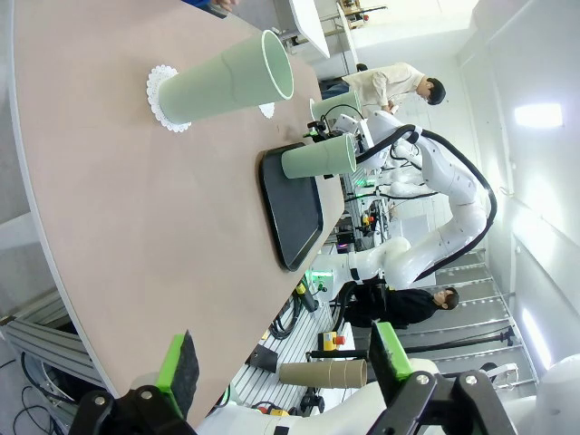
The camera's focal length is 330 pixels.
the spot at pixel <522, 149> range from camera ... 3.26 meters
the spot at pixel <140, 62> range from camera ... 0.35 meters
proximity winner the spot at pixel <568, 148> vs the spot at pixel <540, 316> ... the spot at pixel <568, 148>
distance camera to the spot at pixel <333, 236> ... 2.97 meters
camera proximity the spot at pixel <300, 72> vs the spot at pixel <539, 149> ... the spot at pixel <300, 72>
